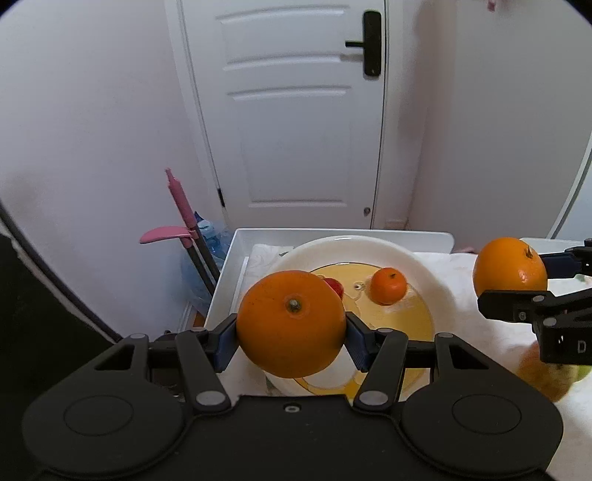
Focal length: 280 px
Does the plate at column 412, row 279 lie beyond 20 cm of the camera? yes
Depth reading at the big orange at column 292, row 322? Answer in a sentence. The depth is 11.8 cm.
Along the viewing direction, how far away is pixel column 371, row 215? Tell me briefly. About 135.0 cm.
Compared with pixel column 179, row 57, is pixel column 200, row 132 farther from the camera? yes
